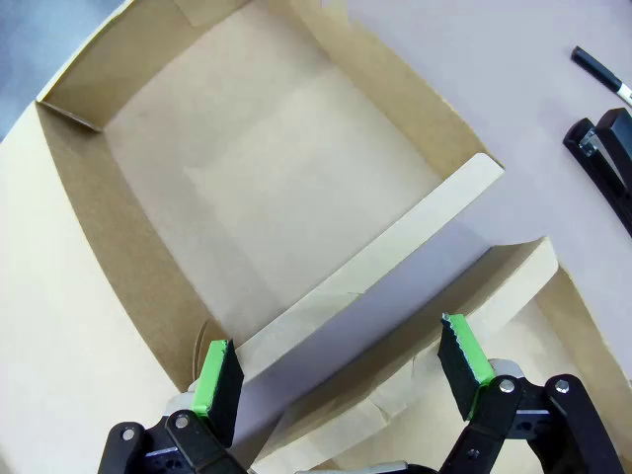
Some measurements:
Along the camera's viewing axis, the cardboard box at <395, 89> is 7.5 inches out.
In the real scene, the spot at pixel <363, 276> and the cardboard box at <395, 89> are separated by 4.5 inches, point to point.
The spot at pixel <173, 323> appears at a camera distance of 7.7 inches.
